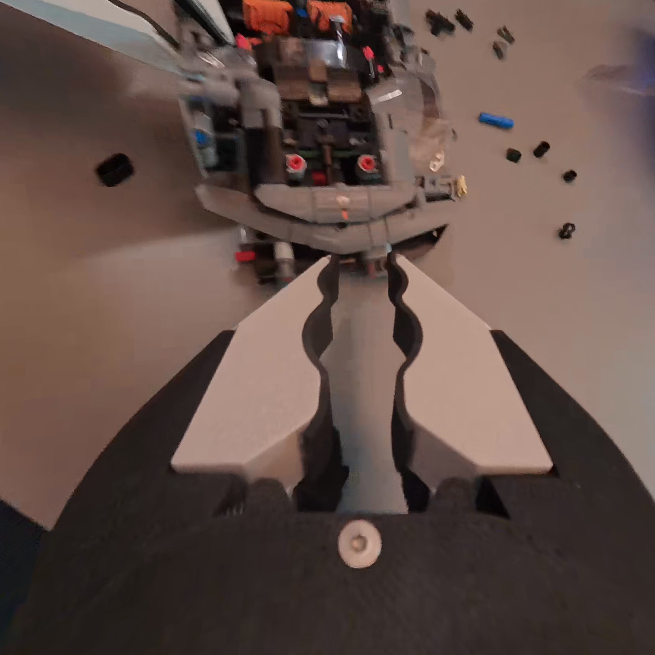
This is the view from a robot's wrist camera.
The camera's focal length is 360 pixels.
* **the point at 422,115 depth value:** 16 cm
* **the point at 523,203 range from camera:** 21 cm
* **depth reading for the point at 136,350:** 16 cm
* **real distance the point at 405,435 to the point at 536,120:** 26 cm
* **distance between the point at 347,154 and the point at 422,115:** 5 cm
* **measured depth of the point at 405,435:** 7 cm
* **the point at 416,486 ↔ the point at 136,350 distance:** 13 cm
